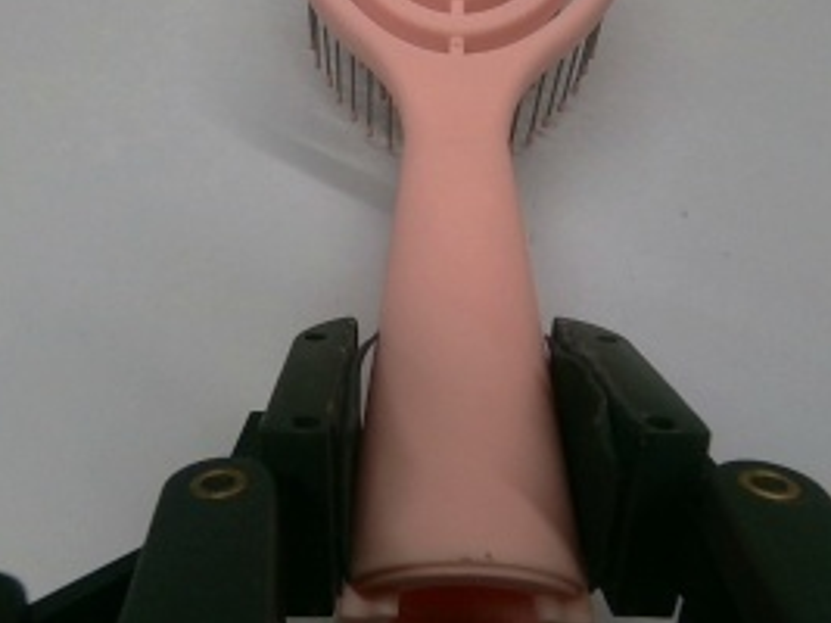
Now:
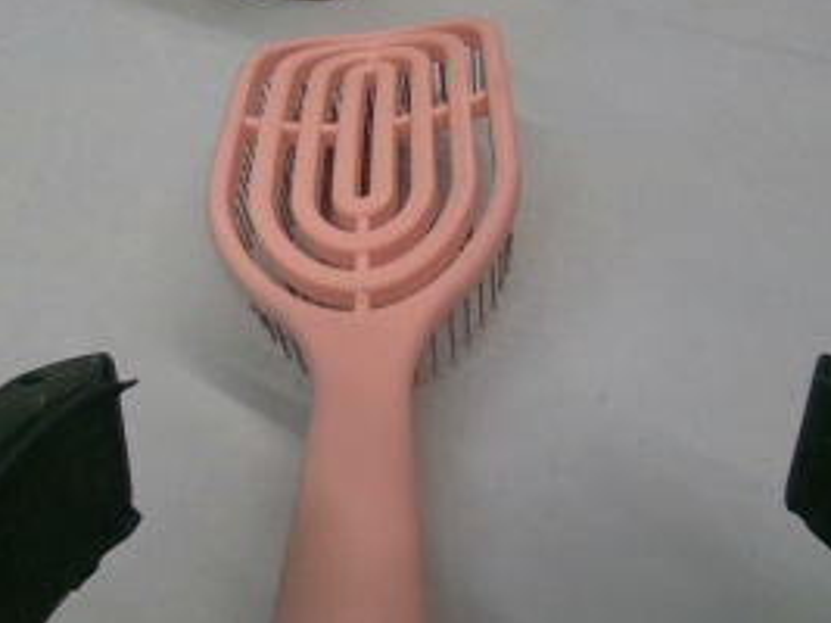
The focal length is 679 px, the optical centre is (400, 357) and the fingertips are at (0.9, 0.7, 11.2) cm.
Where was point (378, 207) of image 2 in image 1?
out of view
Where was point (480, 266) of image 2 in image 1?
[575, 34]
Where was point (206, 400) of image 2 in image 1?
[267, 167]
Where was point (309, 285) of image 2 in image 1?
[403, 23]
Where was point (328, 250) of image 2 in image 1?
out of view
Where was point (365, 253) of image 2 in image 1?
out of view
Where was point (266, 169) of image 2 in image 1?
out of view
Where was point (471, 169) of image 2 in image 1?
out of view
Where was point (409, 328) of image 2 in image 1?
[508, 74]
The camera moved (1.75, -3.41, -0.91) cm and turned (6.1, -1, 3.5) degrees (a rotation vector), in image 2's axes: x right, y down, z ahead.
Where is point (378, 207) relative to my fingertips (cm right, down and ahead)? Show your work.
Match in image 1: out of view, so can't triangulate
Estimated depth ≈ 15.3 cm
Right of the camera = (x - centre x) * depth / focal length = (378 - 400) * 15.3 / 679 = -0.5 cm
Down from the camera = (y - centre y) * depth / focal length = (207 - 357) * 15.3 / 679 = -3.4 cm
Offset = (right, down, depth) - fingertips = (-0.5, -3.4, 15.3) - (0.9, 0.7, 11.2) = (-1.4, -4.1, 4.1) cm
Is that point where the fingertips would close? no
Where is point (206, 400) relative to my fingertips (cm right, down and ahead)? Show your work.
Match in image 1: (267, 167)
Lens distortion: small
Without the rotation = (267, 167) rotated by (-6.1, 1, -3.5) degrees = (273, 251)
Disparity in y = 251 - 400 = -149 px
Pixels from centre = 251 - 357 = -106 px
Depth = (focal length * move down - pixels from centre * move ahead) / disparity = (679 * (-3.41) - (-106) * (-0.91)) / (-149) = (-2315.39 - 96.46) / (-149) = -2411.85 / (-149) = 16.2 cm
Right of the camera = (x - centre x) * depth / focal length = (206 - 400) * 16.2 / 679 = -4.6 cm
Down from the camera = (y - centre y) * depth / focal length = (400 - 357) * 16.2 / 679 = 1.0 cm
Offset = (right, down, depth) - fingertips = (-4.6, 1.0, 16.2) - (0.9, 0.7, 11.2) = (-5.5, 0.3, 5.0) cm
Is that point where the fingertips would close? no
